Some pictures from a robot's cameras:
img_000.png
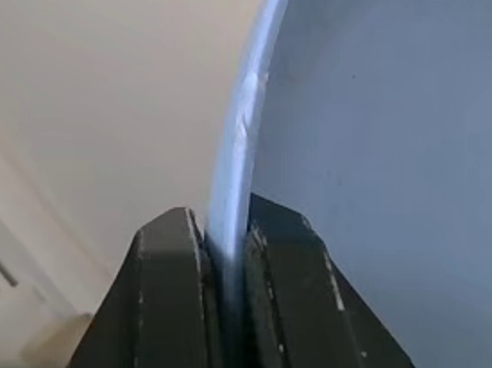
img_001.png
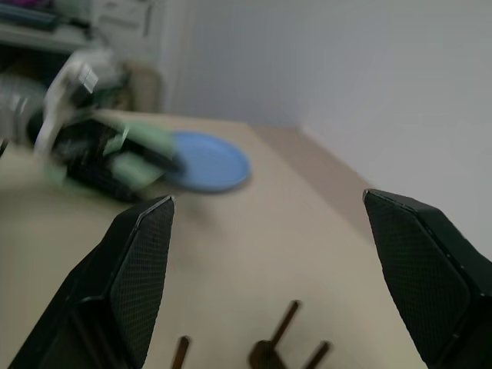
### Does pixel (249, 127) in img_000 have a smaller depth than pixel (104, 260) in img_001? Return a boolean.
False

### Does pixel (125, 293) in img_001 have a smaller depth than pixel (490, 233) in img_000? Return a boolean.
True

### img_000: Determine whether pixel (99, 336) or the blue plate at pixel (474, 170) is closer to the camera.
Pixel (99, 336)

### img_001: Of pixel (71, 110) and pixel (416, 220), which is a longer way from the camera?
Pixel (71, 110)

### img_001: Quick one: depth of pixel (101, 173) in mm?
328 millimeters

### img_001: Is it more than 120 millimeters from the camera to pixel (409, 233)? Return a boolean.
False

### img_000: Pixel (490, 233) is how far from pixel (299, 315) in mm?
93 millimeters

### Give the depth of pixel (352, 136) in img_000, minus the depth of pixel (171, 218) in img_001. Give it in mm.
31 millimeters

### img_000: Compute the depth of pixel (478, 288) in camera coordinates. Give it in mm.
147 millimeters

